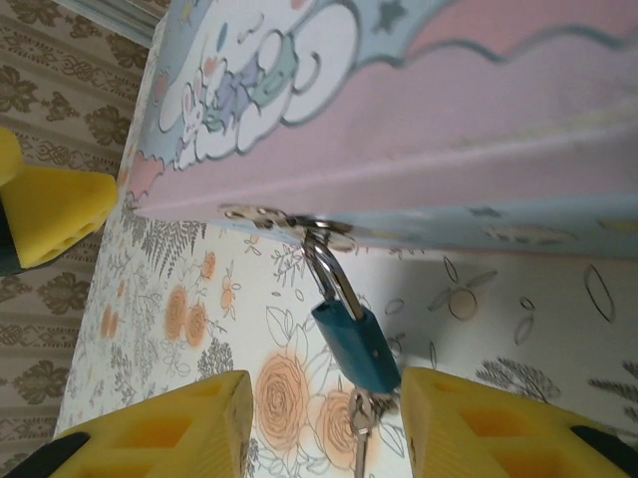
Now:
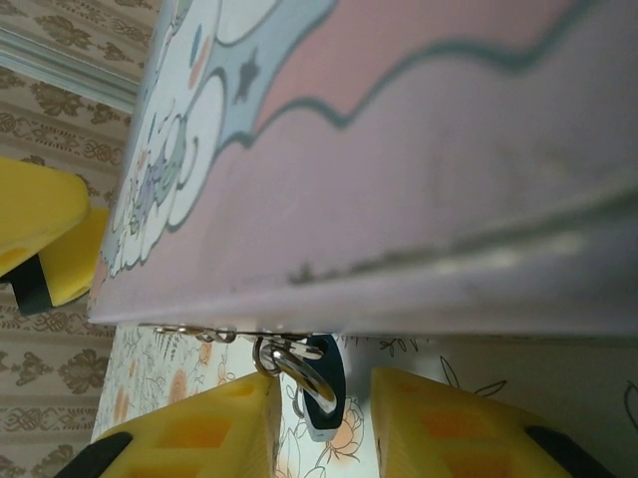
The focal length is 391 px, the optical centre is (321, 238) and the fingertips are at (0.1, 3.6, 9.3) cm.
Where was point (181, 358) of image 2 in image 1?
[180, 274]
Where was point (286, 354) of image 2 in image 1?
[324, 248]
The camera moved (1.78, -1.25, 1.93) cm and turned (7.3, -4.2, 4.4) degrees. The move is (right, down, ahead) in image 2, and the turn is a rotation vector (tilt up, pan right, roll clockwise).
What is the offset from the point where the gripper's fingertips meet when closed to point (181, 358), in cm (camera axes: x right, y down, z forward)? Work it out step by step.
In image 1: (180, 274)
Lens distortion: small
Corrected for the turn = (180, 274) rotated by (-7.3, 4.2, -4.4) degrees = (214, 333)
Parallax in x = 214 - 181 = 33 px
Pixels from centre = 214 - 321 = -107 px
Depth = (focal length · move right - pixels from centre · move ahead) / parallax = (391 · 1.78 - (-107) · 1.93) / 33 = (695.98 - (-206.51)) / 33 = 902.49 / 33 = 27.3 cm
Right of the camera = (x - centre x) · depth / focal length = (181 - 321) · 27.3 / 391 = -9.8 cm
Down from the camera = (y - centre y) · depth / focal length = (358 - 238) · 27.3 / 391 = 8.4 cm
From the fingertips = (right, down, depth) - fingertips = (-9.8, 8.4, 27.3) - (0.1, 3.6, 9.3) = (-9.9, 4.8, 18.0) cm
Between the fingers? no
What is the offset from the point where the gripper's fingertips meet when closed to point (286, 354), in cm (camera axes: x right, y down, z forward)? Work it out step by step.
In image 1: (324, 248)
Lens distortion: small
Corrected for the turn = (324, 248) rotated by (-7.3, 4.2, -4.4) degrees = (356, 297)
Parallax in x = 356 - 286 = 70 px
Pixels from centre = 356 - 321 = 35 px
Depth = (focal length · move right - pixels from centre · move ahead) / parallax = (391 · 1.78 - 35 · 1.93) / 70 = (695.98 - 67.55) / 70 = 628.43 / 70 = 9.0 cm
Right of the camera = (x - centre x) · depth / focal length = (286 - 321) · 9.0 / 391 = -0.8 cm
Down from the camera = (y - centre y) · depth / focal length = (354 - 238) · 9.0 / 391 = 2.7 cm
From the fingertips = (right, down, depth) - fingertips = (-0.8, 2.7, 9.0) - (0.1, 3.6, 9.3) = (-0.9, -0.9, -0.3) cm
Between the fingers? yes
